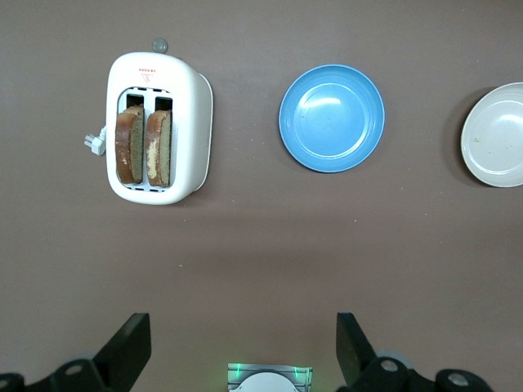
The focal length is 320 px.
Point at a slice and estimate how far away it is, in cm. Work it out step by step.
Pixel: (129, 120)
Edges: (129, 107), (129, 183)
Apparent size = 183 − 107 = 76 px
Physical size ≈ 10.5 cm
Depth = focal length × physical size ÷ apparent size = 320 × 10.5 ÷ 76 = 44.2 cm
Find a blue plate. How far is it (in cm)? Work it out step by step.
Pixel: (331, 110)
Edges: (332, 64), (332, 171)
Apparent size = 171 − 64 = 107 px
Physical size ≈ 19.8 cm
Depth = focal length × physical size ÷ apparent size = 320 × 19.8 ÷ 107 = 59.2 cm
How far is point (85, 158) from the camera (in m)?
0.63
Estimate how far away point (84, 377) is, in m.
0.10
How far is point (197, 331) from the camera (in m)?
0.71
